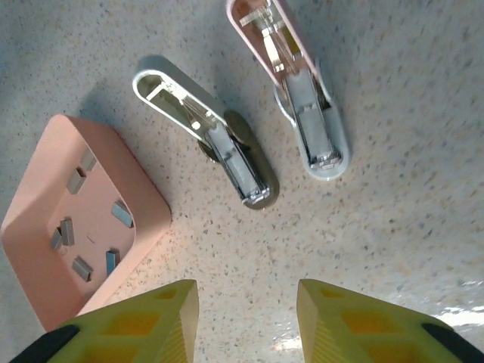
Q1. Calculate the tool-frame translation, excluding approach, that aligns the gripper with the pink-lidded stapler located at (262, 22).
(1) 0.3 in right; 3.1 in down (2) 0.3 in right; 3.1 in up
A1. 2

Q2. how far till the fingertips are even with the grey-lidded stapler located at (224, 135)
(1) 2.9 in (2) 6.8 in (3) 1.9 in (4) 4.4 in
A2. 4

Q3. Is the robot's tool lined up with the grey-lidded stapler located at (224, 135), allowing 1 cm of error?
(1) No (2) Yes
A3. 1

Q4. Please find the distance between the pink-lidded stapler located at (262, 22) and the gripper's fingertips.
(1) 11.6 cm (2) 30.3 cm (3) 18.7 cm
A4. 1

